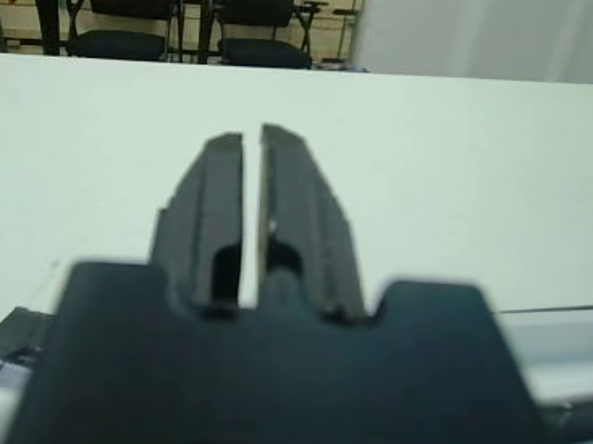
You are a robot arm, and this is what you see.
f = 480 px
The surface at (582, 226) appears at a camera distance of 36 cm.
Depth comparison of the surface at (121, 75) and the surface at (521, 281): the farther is the surface at (121, 75).
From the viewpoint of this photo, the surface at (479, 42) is 295 cm away.
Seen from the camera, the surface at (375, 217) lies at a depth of 33 cm.
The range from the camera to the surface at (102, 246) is 27 cm.
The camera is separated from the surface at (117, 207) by 30 cm.
